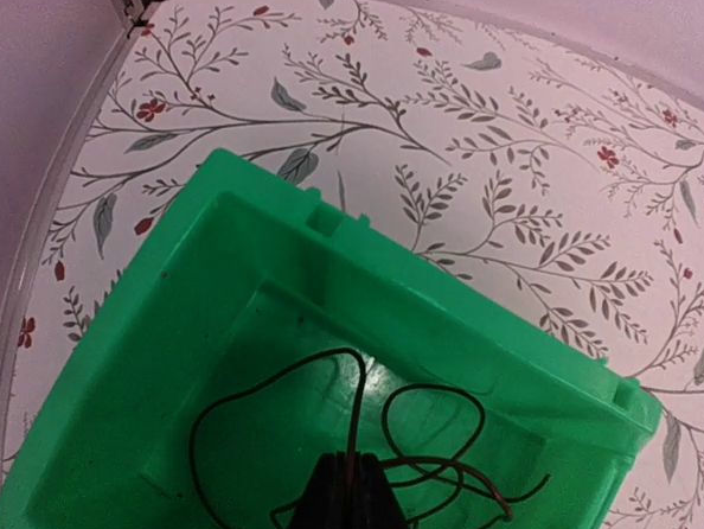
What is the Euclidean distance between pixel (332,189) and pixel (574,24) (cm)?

Approximately 23.6 centimeters.

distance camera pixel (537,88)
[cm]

Approximately 21.0 centimeters.

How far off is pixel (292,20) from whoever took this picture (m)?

Approximately 0.212 meters.

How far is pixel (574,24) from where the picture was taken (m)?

Approximately 0.236 meters.

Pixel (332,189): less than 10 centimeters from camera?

No.

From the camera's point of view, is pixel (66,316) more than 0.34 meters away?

No.

